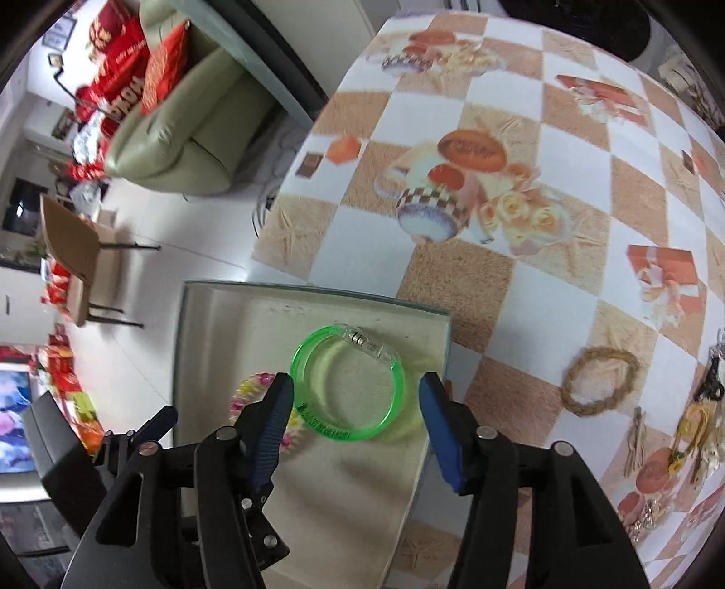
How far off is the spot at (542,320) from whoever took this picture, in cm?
around 15 cm

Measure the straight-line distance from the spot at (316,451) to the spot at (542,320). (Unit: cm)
around 18 cm

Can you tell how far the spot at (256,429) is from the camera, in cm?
around 8 cm

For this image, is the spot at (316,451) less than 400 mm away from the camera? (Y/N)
Y

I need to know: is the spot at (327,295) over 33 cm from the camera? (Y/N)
N

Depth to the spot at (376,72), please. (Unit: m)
around 0.21 m

